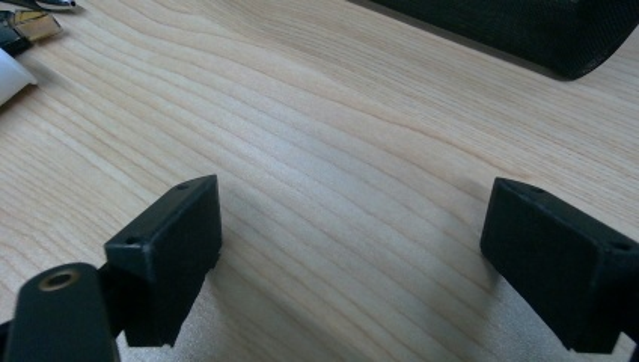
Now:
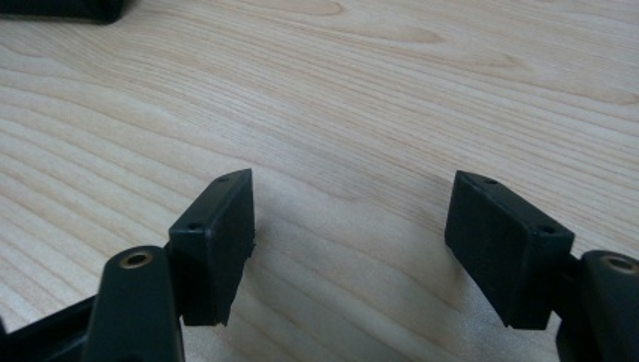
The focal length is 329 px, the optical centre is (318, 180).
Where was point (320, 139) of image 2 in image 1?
[482, 114]
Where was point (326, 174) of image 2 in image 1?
[493, 148]
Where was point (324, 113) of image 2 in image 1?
[482, 90]
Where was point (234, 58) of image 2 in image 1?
[382, 28]
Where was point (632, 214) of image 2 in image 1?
out of view
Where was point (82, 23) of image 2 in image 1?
out of view
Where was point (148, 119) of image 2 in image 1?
[306, 81]
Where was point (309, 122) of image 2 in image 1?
[469, 97]
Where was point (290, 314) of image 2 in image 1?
[477, 279]
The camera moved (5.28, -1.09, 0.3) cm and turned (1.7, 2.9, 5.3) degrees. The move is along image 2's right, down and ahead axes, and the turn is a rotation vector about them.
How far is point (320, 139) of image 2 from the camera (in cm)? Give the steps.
Match in image 1: (482, 114)
Lens distortion: small
With the camera's turn undone = (482, 114) rotated by (-1.7, -2.9, -5.3) degrees = (455, 112)
Shift in x = 455 - 320 = 135 px
Pixels from centre = 455 - 318 = 137 px
Depth = (focal length * move right - pixels from centre * move ahead) / shift = (329 * 5.28 - 137 * 0.3) / 135 = (1737.12 - 41.1) / 135 = 1696.02 / 135 = 12.6 cm
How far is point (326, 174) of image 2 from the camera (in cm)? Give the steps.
Match in image 1: (493, 148)
Lens distortion: small
With the camera's turn undone = (493, 148) rotated by (-1.7, -2.9, -5.3) degrees = (469, 144)
Shift in x = 469 - 326 = 143 px
Pixels from centre = 469 - 318 = 151 px
Depth = (focal length * move right - pixels from centre * move ahead) / shift = (329 * 5.28 - 151 * 0.3) / 143 = (1737.12 - 45.3) / 143 = 1691.82 / 143 = 11.8 cm
